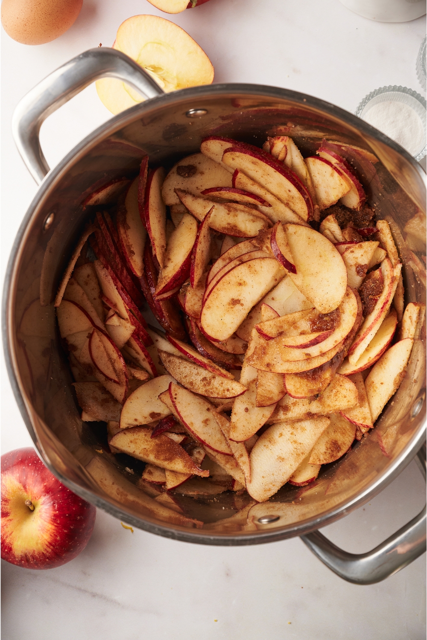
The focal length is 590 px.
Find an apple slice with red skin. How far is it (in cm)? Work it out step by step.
Pixel: (376, 312)
Edges: (352, 364), (399, 263)
Apparent size = √((399 − 352)² + (364 − 263)²) = 111 px
Physical size ≈ 7.0 cm
Depth = focal length × physical size ÷ apparent size = 590 × 7.0 ÷ 111 = 37.2 cm
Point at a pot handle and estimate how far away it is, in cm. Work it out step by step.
Pixel: (66, 91)
Edges: (14, 139), (127, 56)
Apparent size = √((127 − 14)² + (139 − 56)²) = 140 px
Physical size ≈ 7.6 cm
Depth = focal length × physical size ÷ apparent size = 590 × 7.6 ÷ 140 = 32.0 cm
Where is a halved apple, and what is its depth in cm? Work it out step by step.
Pixel: (155, 60)
Edges: (96, 83), (197, 45)
Apparent size = √((197 − 96)² + (83 − 45)²) = 108 px
Physical size ≈ 7.4 cm
Depth = focal length × physical size ÷ apparent size = 590 × 7.4 ÷ 108 = 40.4 cm
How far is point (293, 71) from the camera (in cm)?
43.1
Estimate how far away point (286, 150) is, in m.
0.371
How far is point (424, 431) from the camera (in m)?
0.322
